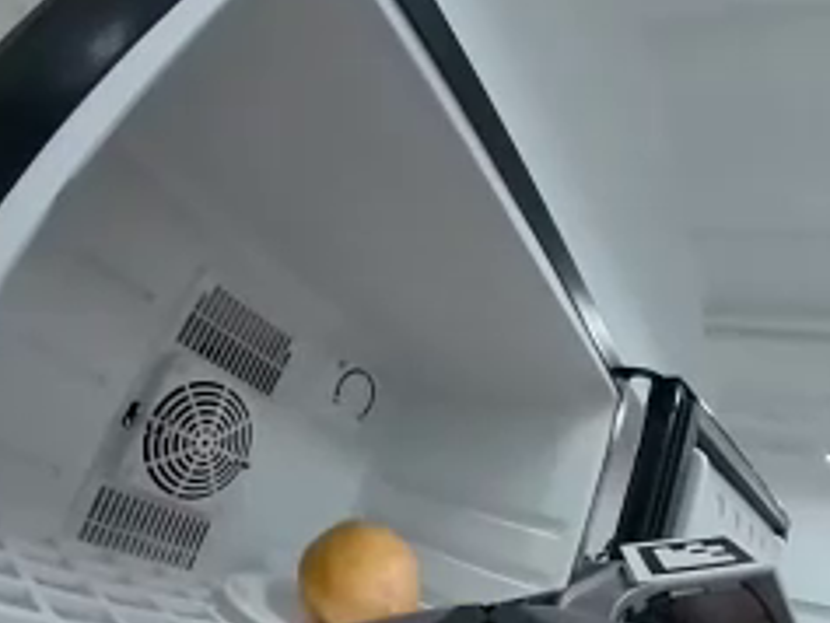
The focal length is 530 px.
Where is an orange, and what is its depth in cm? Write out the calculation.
Location: (358, 579)
Endpoints: (300, 578), (419, 565)
Span in the image = √((419 − 300)² + (578 − 565)²) = 120 px
True span ≈ 7.6 cm
Distance = focal length × true span / span in the image = 530 × 7.6 / 120 = 33.6 cm
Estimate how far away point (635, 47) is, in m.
2.545
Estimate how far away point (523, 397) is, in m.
0.419
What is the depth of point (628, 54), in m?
2.511
